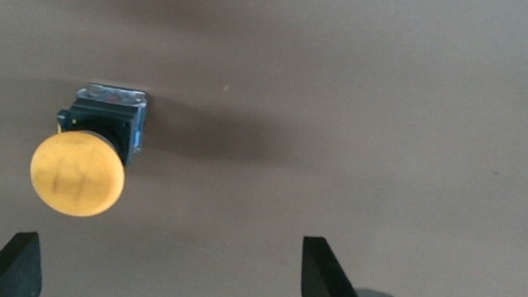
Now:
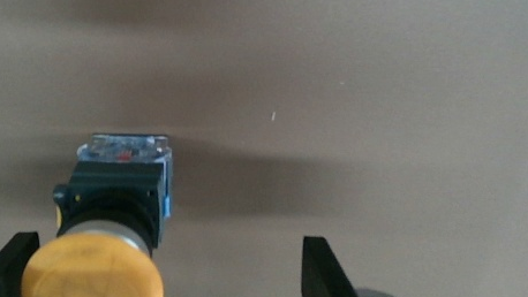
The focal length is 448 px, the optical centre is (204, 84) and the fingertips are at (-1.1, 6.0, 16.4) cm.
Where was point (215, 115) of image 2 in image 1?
[183, 81]
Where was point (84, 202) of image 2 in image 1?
[78, 123]
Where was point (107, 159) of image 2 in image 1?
[99, 99]
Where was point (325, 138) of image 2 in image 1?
[270, 105]
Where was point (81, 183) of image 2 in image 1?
[77, 111]
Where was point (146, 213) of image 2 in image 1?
[120, 138]
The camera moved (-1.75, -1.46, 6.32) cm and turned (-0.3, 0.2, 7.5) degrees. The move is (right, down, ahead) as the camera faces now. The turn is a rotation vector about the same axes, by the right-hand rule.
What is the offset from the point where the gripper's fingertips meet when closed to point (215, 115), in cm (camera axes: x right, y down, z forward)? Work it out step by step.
Match in image 1: (183, 81)
Lens distortion: small
With the camera's turn undone = (183, 81) rotated by (0.3, -0.2, -7.5) degrees = (181, 82)
Disparity in x = 181 − 215 = -34 px
Pixels from centre = 181 − 204 = -23 px
Depth = (focal length × move right − pixels from centre × move ahead) ÷ disparity = (448 × (-1.75) − (-23) × 6.32) ÷ (-34) = (-784 − (-145.36)) ÷ (-34) = -638.64 ÷ (-34) = 18.8 cm
Right of the camera = (x − centre x) × depth ÷ focal length = (215 − 204) × 18.8 ÷ 448 = 0.5 cm
Down from the camera = (y − centre y) × depth ÷ focal length = (115 − 84) × 18.8 ÷ 448 = 1.3 cm
From the fingertips = (right, down, depth) − fingertips = (0.5, 1.3, 18.8) − (-1.1, 6.0, 16.4) = (1.6, -4.7, 2.4) cm
Is that point where the fingertips would close? no
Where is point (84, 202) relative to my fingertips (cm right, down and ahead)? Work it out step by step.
Match in image 1: (78, 123)
Lens distortion: small
With the camera's turn undone = (78, 123) rotated by (0.3, -0.2, -7.5) degrees = (82, 137)
Disparity in y = 137 − 202 = -65 px
Pixels from centre = 137 − 84 = 53 px
Depth = (focal length × move down − pixels from centre × move ahead) ÷ disparity = (448 × (-1.46) − 53 × 6.32) ÷ (-65) = (-654.08 − 334.96) ÷ (-65) = -989.04 ÷ (-65) = 15.2 cm
Right of the camera = (x − centre x) × depth ÷ focal length = (84 − 204) × 15.2 ÷ 448 = -4.1 cm
Down from the camera = (y − centre y) × depth ÷ focal length = (202 − 84) × 15.2 ÷ 448 = 4.0 cm
From the fingertips = (right, down, depth) − fingertips = (-4.1, 4.0, 15.2) − (-1.1, 6.0, 16.4) = (-3.0, -2.0, -1.2) cm
Is that point where the fingertips would close? no
